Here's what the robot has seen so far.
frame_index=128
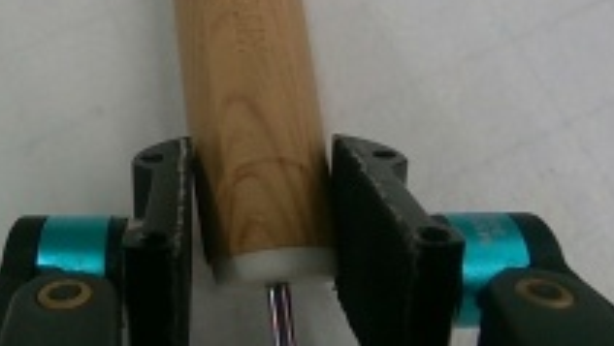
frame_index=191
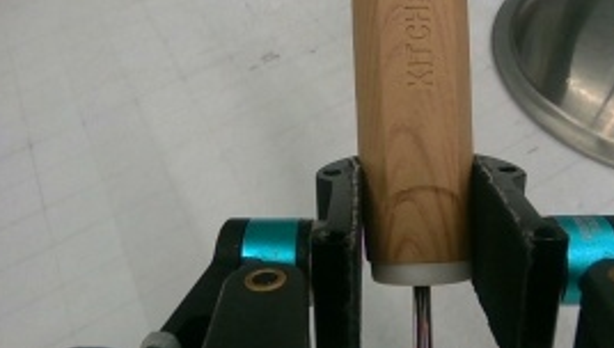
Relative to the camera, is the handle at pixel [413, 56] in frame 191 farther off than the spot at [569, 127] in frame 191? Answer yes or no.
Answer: no
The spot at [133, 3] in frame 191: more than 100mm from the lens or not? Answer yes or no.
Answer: yes
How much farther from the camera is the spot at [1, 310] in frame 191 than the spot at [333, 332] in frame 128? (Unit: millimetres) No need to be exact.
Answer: 84mm
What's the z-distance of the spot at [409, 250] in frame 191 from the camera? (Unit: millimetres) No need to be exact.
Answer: 95mm
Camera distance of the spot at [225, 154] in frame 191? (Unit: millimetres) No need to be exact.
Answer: 210mm
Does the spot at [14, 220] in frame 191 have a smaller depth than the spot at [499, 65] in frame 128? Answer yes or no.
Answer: no
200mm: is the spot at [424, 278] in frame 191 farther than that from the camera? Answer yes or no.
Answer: no
